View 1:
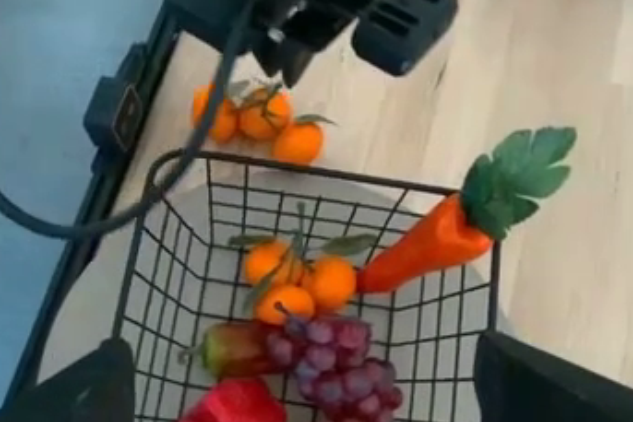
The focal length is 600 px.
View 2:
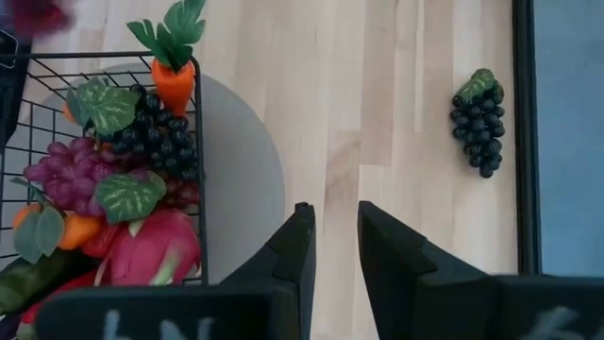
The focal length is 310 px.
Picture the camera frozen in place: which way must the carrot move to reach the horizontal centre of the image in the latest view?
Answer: Right.
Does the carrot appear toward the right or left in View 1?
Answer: Right.
